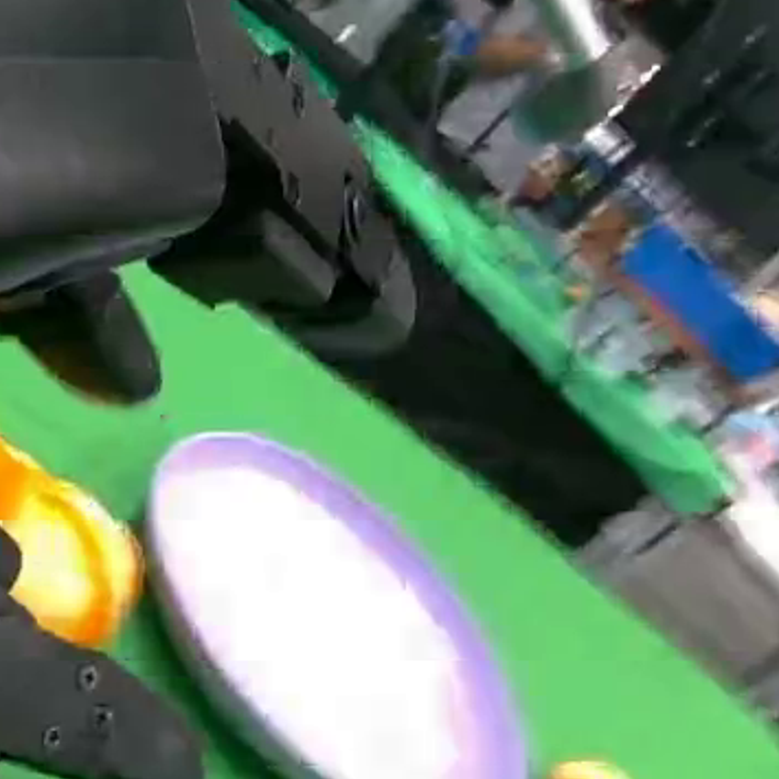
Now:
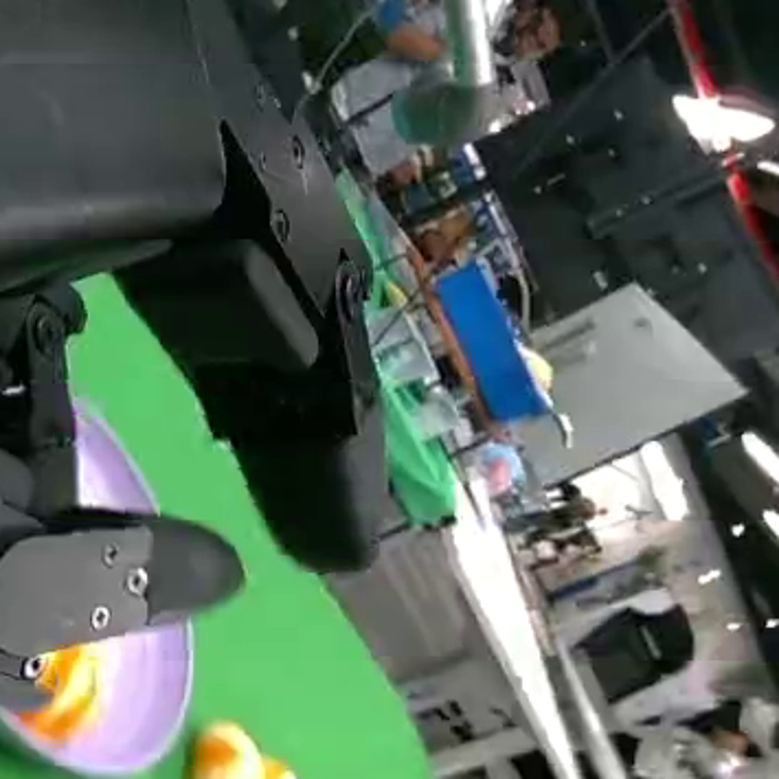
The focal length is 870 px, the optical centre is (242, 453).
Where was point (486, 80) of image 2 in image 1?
[599, 51]
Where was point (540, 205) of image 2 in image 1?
[702, 156]
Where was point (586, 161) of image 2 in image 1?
[736, 94]
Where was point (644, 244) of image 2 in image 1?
out of view
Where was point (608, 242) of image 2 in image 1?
out of view
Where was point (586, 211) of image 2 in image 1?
[756, 144]
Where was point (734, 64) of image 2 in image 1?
out of view
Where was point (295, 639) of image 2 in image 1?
[605, 662]
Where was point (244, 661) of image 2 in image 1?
[561, 694]
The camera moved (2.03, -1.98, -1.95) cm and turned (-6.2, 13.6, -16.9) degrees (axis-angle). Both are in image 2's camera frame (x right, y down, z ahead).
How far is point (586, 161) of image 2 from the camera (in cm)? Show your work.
In image 1: (736, 94)
Lens distortion: too large to triangulate
Depth ≈ 221.8 cm
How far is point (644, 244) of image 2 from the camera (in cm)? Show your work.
In image 1: out of view, so can't triangulate
Depth ≈ 217.1 cm
